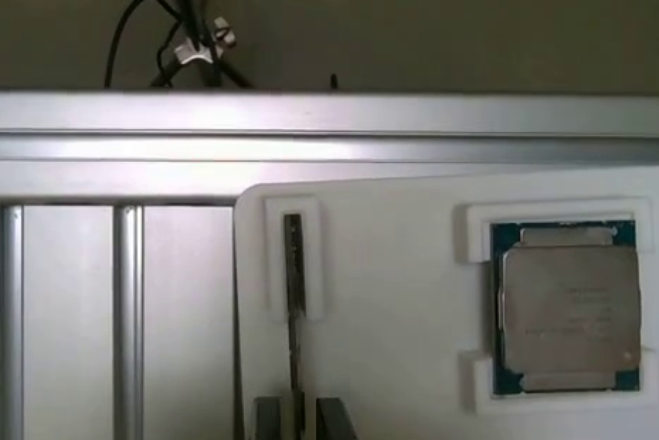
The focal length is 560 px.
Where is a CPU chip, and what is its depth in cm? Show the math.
Location: (566, 278)
Endpoints: (566, 223), (567, 391)
Size in pixels = sqrt((567 - 566)^2 + (391 - 223)^2) = 168 px
Actual size: about 5.1 cm
Distance from the camera = focal length * actual size / size in pixels = 560 * 5.1 / 168 = 17.0 cm
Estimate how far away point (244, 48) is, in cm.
103.3
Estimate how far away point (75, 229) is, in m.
0.184
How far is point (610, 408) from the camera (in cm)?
17.8
